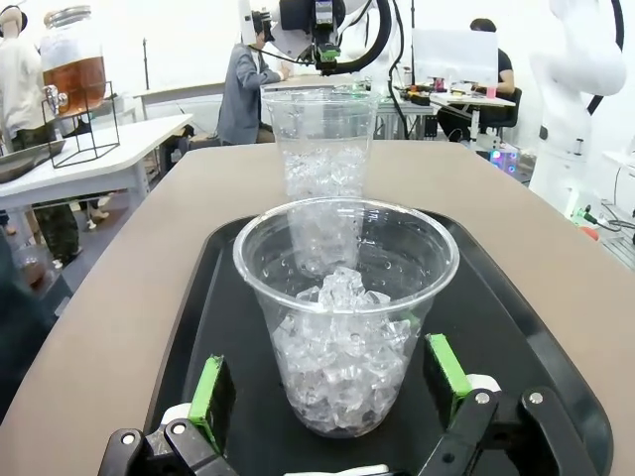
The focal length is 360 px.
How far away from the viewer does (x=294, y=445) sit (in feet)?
0.57

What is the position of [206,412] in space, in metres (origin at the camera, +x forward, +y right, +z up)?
(0.103, -0.036, -0.054)

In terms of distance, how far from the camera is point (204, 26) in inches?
111.21

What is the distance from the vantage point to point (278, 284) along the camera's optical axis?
0.17 meters

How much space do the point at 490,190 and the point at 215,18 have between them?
3294 millimetres

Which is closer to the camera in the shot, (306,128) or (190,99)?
(306,128)

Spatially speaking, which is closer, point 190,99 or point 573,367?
point 573,367

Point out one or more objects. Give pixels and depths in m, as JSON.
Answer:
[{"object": "short iced cup", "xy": [342, 328], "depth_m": 0.118}, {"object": "taller cup", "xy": [319, 149], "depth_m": 0.238}]

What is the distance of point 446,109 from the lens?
2.54 metres

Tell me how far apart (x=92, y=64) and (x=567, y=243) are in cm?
94.1

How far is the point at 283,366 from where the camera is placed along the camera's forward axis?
157 millimetres

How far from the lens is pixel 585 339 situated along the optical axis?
223 mm

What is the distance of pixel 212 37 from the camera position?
2.89 m

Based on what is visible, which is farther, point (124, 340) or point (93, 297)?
point (93, 297)

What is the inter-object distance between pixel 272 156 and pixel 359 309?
55.6 centimetres

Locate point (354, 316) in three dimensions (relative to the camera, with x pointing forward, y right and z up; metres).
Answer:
(0.112, 0.012, -0.023)

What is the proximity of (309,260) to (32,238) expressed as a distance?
3028 mm

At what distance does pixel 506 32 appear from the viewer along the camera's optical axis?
2.73 m
